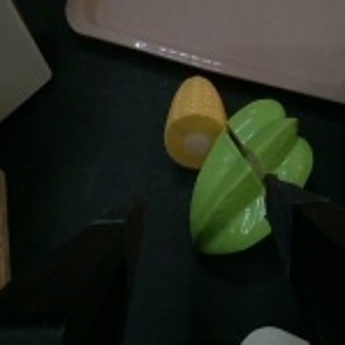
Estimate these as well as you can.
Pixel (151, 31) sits 249 millimetres from the camera.
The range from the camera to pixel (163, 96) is 236 millimetres.
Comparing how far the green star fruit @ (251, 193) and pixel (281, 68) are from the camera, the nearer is the green star fruit @ (251, 193).
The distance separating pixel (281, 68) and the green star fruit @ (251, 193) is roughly 84 millimetres.
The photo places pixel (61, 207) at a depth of 228 millimetres.
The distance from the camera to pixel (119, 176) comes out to 228 millimetres.
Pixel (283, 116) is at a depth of 188 millimetres.
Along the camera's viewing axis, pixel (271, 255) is 205 millimetres out.
